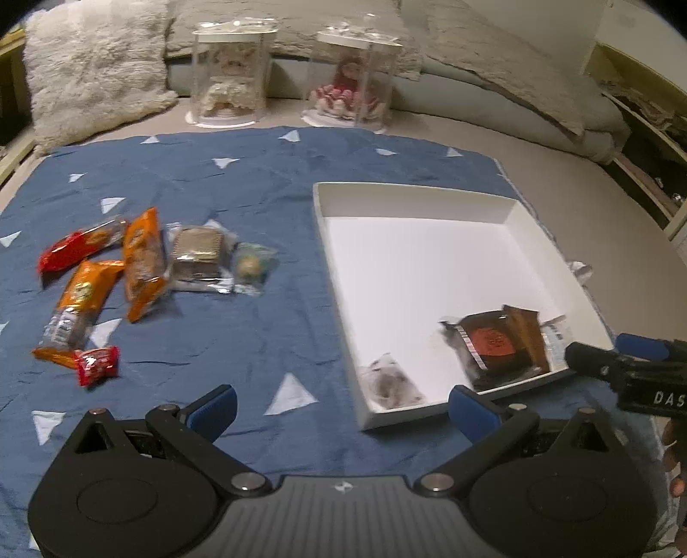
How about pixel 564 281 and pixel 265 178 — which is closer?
pixel 564 281

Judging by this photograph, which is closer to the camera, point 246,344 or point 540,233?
point 246,344

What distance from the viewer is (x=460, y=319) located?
0.950ft

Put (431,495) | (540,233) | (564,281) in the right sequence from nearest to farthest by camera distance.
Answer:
(431,495), (564,281), (540,233)

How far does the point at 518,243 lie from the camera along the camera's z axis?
1.409ft

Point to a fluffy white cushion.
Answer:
(95, 73)

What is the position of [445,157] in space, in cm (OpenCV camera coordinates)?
(19.9, -30.4, 55.0)

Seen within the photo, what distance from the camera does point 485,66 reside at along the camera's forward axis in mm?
693

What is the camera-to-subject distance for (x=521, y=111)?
0.791 m

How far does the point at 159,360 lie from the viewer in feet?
0.788

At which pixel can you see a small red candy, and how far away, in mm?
(97,365), 205 mm

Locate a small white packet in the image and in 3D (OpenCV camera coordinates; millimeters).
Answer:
(389, 382), at (36, 54, 245)

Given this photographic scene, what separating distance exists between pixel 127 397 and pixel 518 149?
1070 mm

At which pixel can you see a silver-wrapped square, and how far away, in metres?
[198, 253], 0.289 metres

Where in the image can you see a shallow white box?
(412, 198)

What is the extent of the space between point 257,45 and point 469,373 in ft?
2.178

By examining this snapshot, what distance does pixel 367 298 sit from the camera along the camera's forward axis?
12.61 inches

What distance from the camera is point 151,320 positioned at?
0.262m

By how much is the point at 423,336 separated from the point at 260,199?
0.863ft

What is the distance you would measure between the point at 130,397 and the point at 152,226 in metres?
0.182

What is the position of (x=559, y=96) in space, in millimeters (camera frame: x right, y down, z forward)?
(776, -780, 752)

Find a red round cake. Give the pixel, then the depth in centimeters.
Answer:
(490, 344), 27.4 centimeters

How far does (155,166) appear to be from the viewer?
0.393m
